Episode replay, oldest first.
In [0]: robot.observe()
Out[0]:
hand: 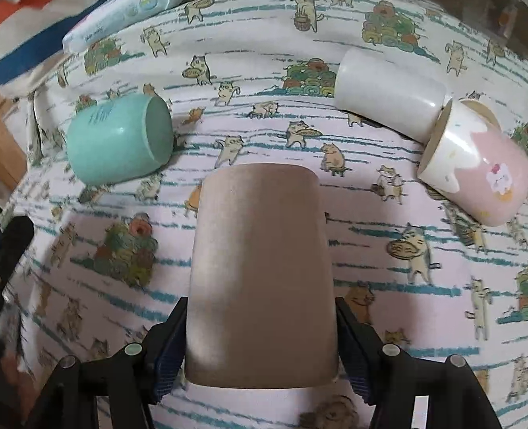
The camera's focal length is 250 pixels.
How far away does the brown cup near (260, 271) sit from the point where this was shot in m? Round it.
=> 0.09 m
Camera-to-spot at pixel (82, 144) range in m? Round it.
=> 0.17 m
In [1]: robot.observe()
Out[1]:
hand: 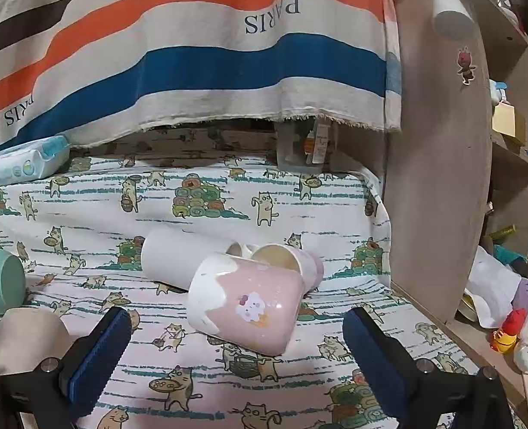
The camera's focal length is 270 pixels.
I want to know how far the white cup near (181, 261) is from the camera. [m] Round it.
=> 0.30 m
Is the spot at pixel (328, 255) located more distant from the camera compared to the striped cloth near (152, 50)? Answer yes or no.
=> yes
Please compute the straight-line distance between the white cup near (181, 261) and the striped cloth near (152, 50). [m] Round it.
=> 0.28 m
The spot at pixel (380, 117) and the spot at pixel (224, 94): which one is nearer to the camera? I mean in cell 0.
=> the spot at pixel (380, 117)
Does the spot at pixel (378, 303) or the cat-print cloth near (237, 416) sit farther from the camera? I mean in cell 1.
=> the spot at pixel (378, 303)
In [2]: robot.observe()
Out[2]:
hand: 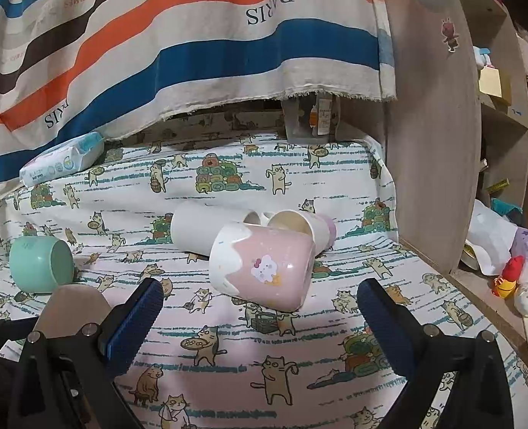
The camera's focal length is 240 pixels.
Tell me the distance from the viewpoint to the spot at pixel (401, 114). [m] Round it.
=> 0.32 m
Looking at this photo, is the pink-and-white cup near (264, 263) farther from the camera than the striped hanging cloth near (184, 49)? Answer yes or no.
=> no
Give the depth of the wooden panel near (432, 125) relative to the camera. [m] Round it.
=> 0.26 m
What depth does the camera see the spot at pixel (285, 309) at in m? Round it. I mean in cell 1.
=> 0.20 m
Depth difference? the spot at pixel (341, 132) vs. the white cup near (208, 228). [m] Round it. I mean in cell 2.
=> 0.11 m
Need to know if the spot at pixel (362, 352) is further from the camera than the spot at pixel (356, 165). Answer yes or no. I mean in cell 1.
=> no
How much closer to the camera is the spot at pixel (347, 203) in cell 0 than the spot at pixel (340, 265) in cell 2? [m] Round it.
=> 0.13 m
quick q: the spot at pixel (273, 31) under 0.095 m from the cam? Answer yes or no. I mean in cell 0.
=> no
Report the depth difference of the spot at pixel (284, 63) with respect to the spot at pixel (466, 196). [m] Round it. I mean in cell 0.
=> 0.13 m
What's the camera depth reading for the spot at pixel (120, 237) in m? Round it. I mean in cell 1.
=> 0.36 m
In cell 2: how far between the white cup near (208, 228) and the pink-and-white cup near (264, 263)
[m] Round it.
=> 0.13 m
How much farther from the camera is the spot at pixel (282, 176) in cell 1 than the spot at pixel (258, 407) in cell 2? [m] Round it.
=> 0.26 m
